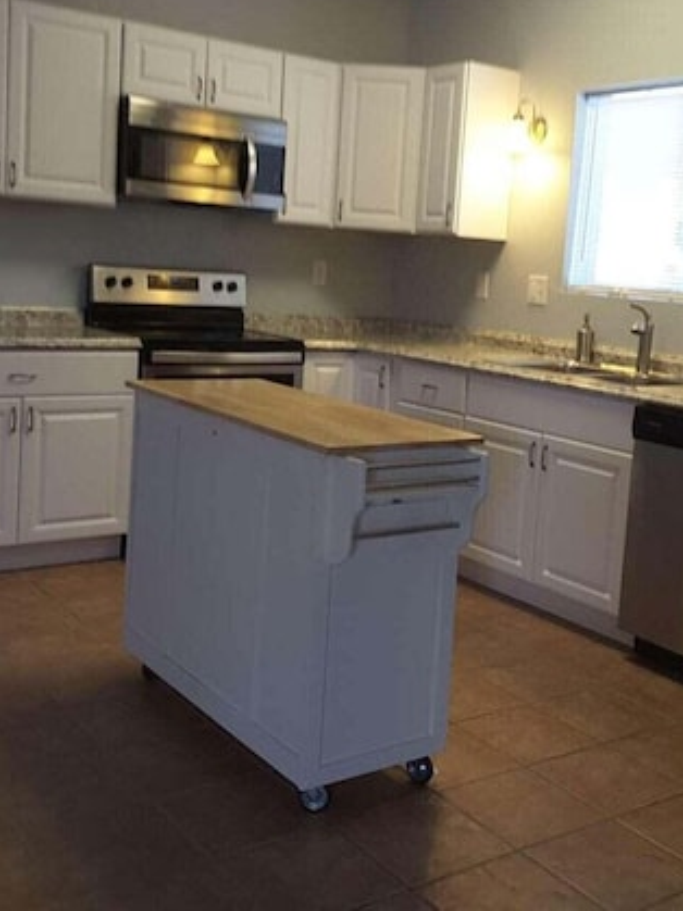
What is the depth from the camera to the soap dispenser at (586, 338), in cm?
449.2
